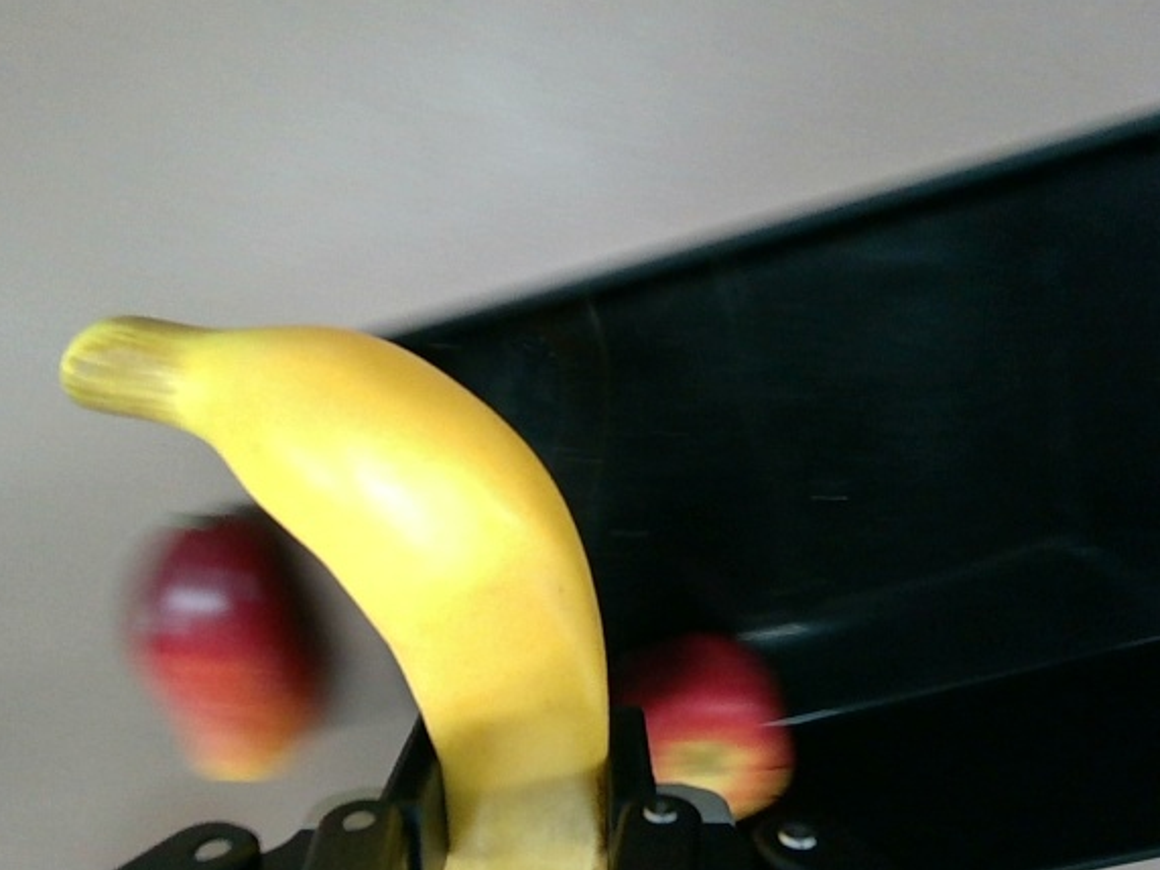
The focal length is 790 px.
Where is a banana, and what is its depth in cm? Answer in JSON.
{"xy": [378, 462], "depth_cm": 12.2}
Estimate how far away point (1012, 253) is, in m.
0.307
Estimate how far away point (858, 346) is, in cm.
32.0
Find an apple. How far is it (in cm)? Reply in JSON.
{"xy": [707, 696], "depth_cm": 29.5}
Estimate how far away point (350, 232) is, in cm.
31.3
